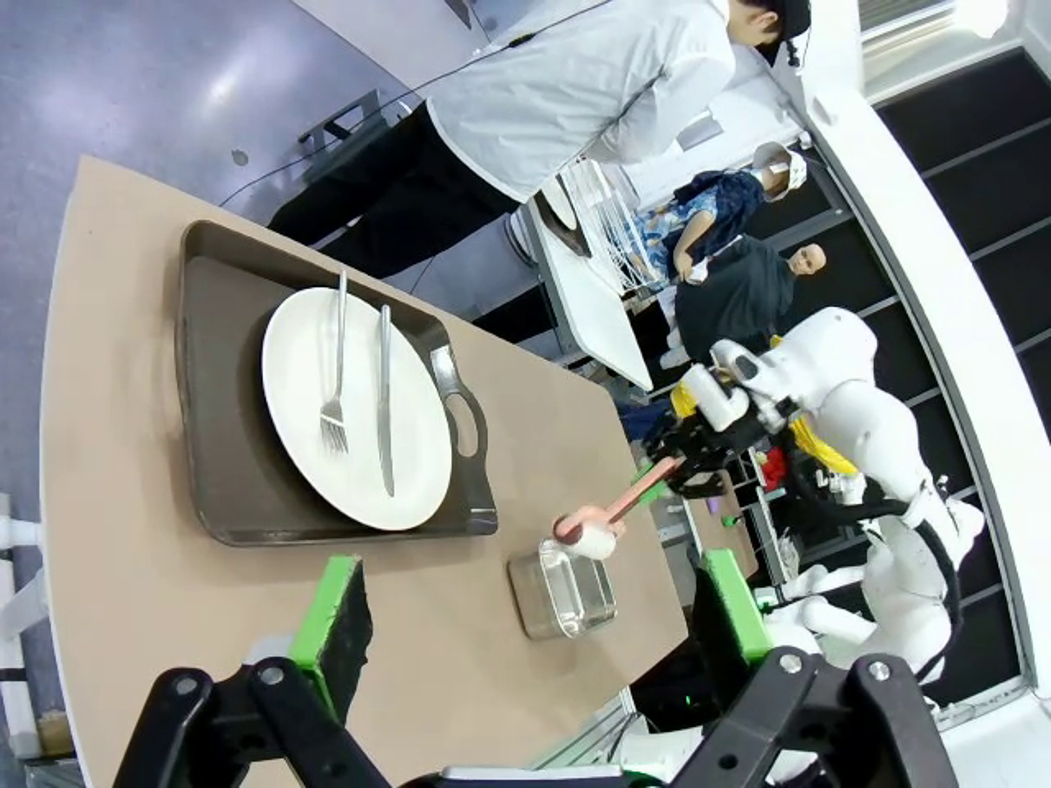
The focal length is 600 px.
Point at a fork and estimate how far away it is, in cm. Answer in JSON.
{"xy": [334, 434], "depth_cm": 52.6}
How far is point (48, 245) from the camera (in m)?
1.075
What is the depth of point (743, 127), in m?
3.656
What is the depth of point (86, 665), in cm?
26.2
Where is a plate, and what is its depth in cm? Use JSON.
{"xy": [301, 332], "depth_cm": 52.9}
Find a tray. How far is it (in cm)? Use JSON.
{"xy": [253, 501], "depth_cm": 43.3}
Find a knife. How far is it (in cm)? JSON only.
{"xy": [385, 312], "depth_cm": 64.3}
